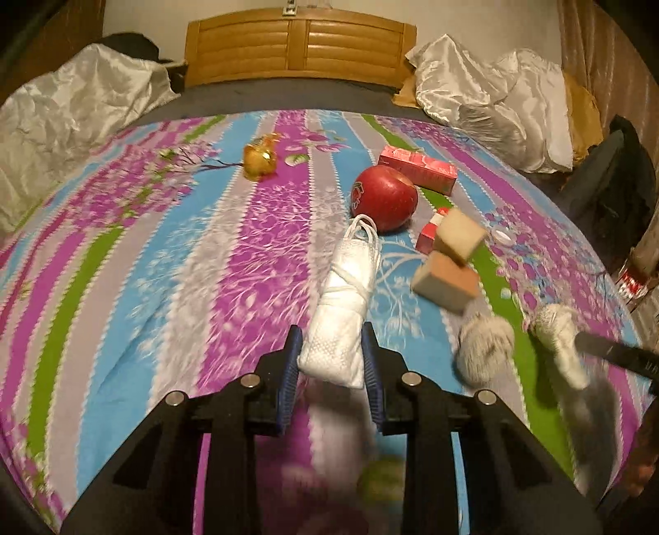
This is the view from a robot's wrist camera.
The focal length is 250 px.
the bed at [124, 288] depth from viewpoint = 18 cm
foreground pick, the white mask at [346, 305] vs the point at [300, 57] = the white mask at [346, 305]
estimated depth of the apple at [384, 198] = 25 cm
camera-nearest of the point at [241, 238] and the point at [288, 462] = the point at [288, 462]
